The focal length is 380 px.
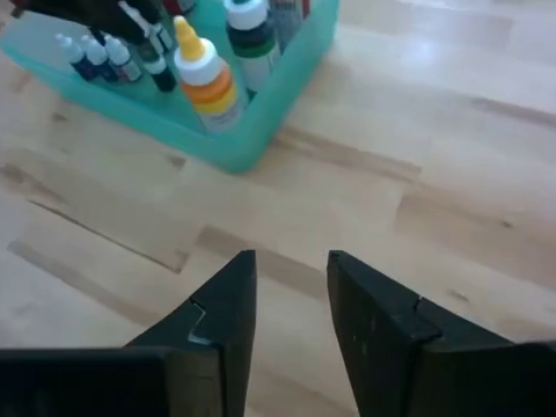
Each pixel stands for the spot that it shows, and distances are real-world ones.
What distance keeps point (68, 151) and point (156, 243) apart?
13.8cm

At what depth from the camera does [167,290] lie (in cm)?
27.3

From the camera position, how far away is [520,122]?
283 millimetres

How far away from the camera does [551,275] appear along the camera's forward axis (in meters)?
0.238

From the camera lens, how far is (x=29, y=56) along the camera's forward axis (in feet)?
1.077

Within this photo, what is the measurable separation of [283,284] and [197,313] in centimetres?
19.7

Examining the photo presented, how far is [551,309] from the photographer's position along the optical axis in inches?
9.05

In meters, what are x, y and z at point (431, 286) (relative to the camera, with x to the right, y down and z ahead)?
(0.099, 0.051, 0.246)

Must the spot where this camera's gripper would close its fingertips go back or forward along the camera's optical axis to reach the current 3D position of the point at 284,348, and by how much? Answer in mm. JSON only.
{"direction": "forward", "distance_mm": 135}

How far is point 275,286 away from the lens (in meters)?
0.262

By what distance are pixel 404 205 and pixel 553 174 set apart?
0.336ft

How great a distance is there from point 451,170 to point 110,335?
0.273m

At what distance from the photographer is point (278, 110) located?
29.4 centimetres

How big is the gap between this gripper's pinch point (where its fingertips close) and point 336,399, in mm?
156

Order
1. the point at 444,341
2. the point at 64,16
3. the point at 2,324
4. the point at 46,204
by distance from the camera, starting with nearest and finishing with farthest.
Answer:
the point at 444,341
the point at 64,16
the point at 2,324
the point at 46,204

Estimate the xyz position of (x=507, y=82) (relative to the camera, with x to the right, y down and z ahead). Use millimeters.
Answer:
(180, -98, 298)

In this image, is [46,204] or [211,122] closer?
[211,122]

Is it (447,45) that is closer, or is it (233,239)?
(233,239)

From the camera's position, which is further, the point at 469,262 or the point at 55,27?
the point at 55,27

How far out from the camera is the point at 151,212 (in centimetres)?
30.1

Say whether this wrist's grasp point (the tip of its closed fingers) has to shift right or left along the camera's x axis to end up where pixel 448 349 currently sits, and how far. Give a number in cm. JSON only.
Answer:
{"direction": "right", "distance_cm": 1.9}

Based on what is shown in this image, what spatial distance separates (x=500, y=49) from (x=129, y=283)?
0.350m

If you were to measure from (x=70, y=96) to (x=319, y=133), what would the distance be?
24.3 centimetres

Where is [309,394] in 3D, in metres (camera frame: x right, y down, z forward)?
(0.019, 0.114, 0.232)

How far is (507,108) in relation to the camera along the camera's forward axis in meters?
0.290

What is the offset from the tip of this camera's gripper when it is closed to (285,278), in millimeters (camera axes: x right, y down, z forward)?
(-2, 30, 153)

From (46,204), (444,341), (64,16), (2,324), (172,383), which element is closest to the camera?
(172,383)
